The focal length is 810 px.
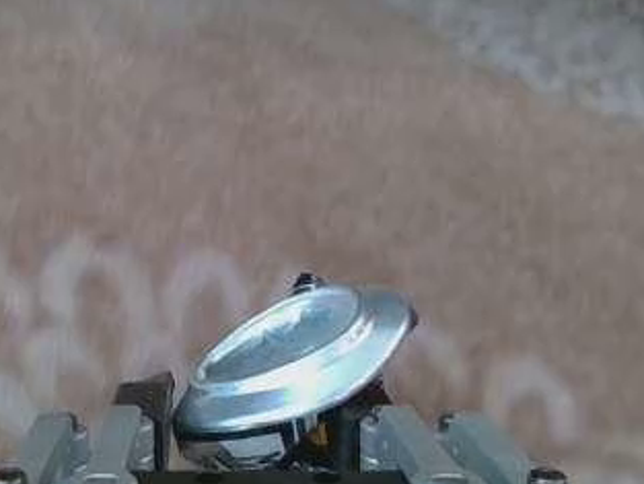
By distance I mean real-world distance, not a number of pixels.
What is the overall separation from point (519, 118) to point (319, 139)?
0.175m

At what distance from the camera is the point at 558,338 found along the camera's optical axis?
35.0 centimetres

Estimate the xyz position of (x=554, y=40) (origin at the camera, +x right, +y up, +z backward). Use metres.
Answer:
(0.201, 0.178, -0.733)

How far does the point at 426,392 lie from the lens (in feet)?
0.967

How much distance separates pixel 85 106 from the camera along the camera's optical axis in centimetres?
38.1

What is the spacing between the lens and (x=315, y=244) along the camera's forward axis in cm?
34.9

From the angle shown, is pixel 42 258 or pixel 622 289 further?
pixel 622 289

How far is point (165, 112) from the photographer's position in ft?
1.316

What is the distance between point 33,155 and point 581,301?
0.251m

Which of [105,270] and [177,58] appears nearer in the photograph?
[105,270]

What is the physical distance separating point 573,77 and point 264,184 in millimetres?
369

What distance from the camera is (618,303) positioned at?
0.390 metres

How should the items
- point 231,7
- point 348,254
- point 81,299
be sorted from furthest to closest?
point 231,7 > point 348,254 > point 81,299

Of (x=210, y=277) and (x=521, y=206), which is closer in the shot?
(x=210, y=277)

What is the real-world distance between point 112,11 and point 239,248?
0.236 metres

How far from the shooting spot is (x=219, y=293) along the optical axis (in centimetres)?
30.0

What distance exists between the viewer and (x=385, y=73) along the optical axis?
542 millimetres

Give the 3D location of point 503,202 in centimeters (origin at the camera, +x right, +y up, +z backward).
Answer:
(9.3, 2.1, -43.8)

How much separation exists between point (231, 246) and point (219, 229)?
0.037 feet

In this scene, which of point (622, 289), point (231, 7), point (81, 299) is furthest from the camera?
point (231, 7)

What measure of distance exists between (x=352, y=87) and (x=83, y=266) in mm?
264

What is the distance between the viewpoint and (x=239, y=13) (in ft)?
1.801

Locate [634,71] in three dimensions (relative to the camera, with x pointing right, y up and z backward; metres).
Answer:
(0.264, 0.147, -0.725)
